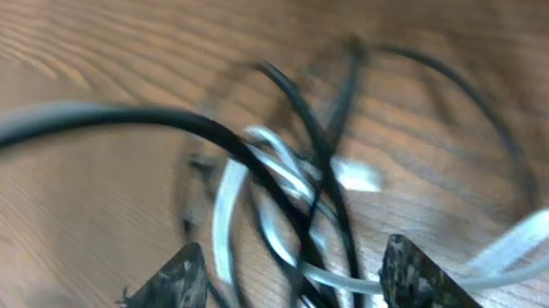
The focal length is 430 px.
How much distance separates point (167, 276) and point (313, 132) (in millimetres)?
186

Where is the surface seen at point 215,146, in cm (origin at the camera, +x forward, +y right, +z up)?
(30.1, -4.0, 0.6)

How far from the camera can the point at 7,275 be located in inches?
18.43

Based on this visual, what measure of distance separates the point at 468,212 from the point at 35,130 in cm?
41.6

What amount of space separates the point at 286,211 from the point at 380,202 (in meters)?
0.056

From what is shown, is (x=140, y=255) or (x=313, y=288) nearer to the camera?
(x=313, y=288)

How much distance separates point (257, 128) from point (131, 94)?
135 mm

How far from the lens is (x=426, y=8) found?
22.0cm

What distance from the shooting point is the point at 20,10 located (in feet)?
1.564

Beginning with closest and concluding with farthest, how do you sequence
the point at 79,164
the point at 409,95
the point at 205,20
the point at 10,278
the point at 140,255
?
the point at 409,95 → the point at 205,20 → the point at 140,255 → the point at 79,164 → the point at 10,278

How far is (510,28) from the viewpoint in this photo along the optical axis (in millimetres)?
197

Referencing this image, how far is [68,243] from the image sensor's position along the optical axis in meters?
0.402

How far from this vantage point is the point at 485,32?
0.667 ft

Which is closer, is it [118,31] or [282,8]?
[282,8]

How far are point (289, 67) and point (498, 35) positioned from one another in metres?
0.119

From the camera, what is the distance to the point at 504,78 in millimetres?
198

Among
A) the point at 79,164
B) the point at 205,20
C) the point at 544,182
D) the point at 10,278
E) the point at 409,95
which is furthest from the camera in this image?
the point at 10,278

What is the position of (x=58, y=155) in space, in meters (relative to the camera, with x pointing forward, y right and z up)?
(0.418, -0.207, -0.001)

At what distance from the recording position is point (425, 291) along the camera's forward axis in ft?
0.236

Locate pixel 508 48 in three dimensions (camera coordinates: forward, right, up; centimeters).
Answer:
(19.7, 11.0, 5.0)

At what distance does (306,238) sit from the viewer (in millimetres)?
248

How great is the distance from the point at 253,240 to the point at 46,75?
0.301 meters

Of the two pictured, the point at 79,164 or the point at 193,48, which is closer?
the point at 193,48
